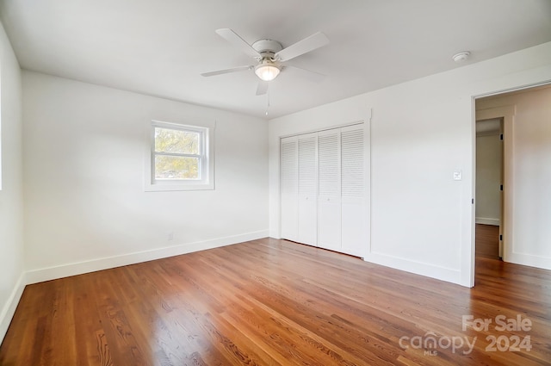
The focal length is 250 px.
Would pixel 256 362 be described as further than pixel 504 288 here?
No

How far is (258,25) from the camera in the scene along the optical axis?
6.63 ft

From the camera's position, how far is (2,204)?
1992 mm

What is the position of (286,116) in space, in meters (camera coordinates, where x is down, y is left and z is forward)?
(-1.33, -0.22, 4.96)

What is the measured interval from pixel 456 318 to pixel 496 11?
8.21ft

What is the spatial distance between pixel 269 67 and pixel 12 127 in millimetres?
2535

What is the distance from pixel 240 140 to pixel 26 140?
2989 millimetres

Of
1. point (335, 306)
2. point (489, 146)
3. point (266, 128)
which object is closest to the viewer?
point (335, 306)

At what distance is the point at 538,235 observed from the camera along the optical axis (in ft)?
11.1

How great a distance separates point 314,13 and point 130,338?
2.87 meters

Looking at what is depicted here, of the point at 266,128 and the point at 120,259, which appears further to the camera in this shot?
the point at 266,128

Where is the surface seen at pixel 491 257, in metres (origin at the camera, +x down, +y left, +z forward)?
(1.16, -3.34, 3.82)

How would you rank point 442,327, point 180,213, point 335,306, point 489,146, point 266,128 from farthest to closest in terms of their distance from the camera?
point 489,146, point 266,128, point 180,213, point 335,306, point 442,327

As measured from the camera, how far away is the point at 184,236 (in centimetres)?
413

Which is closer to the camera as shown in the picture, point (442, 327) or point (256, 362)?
point (256, 362)

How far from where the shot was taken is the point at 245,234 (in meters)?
4.90

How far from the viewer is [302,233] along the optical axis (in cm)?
477

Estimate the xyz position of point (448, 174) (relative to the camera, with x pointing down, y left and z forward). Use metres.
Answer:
(-0.10, -2.07, 2.94)

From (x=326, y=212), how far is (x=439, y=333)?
8.36 ft

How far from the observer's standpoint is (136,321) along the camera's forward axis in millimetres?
2121

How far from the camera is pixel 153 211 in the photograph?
380 cm

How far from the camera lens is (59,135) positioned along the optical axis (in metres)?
3.06

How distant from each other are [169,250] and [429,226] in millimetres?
3764
